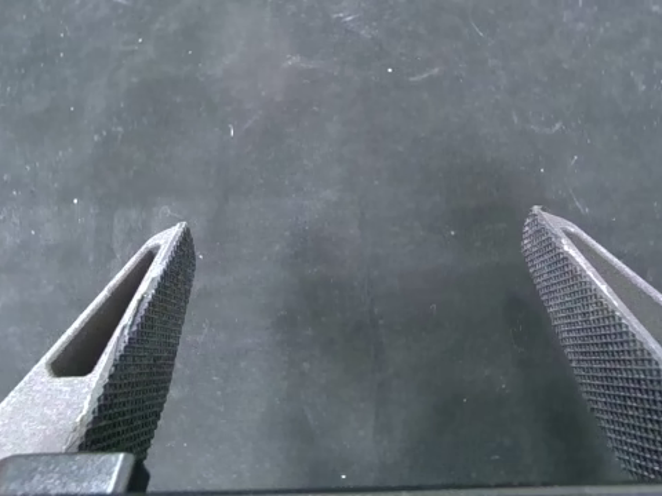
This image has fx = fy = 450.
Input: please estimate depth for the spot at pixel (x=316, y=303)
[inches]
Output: 8.2 in
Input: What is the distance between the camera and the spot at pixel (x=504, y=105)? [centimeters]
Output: 24.1 cm
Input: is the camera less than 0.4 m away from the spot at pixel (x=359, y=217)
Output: Yes
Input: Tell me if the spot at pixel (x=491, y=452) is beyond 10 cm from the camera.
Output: Yes
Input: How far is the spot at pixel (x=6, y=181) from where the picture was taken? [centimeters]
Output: 24.8 cm
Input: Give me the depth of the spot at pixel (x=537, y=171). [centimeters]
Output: 22.5 cm
